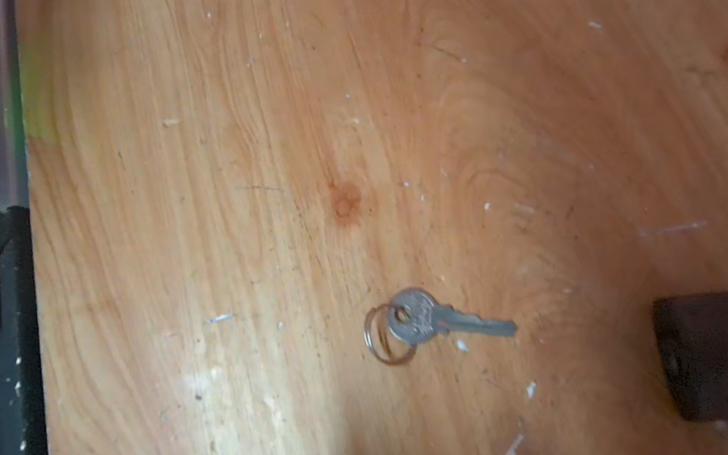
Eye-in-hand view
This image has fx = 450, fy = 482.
Question: In three-dimensional space, how far apart are the point at column 185, row 169 and the point at column 358, row 377?
a) 7 in b) 4 in c) 2 in
Answer: b

Question: Tell me the distance from the camera to the point at column 661, row 205.
a) 4 in b) 6 in c) 1 in d) 2 in
Answer: b

Question: quick q: the point at column 566, row 154 under 20 in from the cam?
a) No b) Yes
Answer: b

Question: Say the depth of the point at column 185, row 169.
a) 3 in b) 7 in
Answer: b

Question: How far into the scene is the point at column 336, row 146, counting from the camera?
a) 6 in b) 11 in
Answer: a

Question: Can you tell how far the point at column 74, row 398 is from the camera?
a) 6 in b) 23 in c) 12 in d) 3 in
Answer: a

Question: In terms of distance from the camera, does the point at column 107, row 196 exceed the point at column 358, row 377?
a) Yes b) No
Answer: a

Question: Between the point at column 107, row 196 and the point at column 566, row 154, how far is it?
a) 7 in b) 4 in c) 2 in d) 11 in
Answer: a

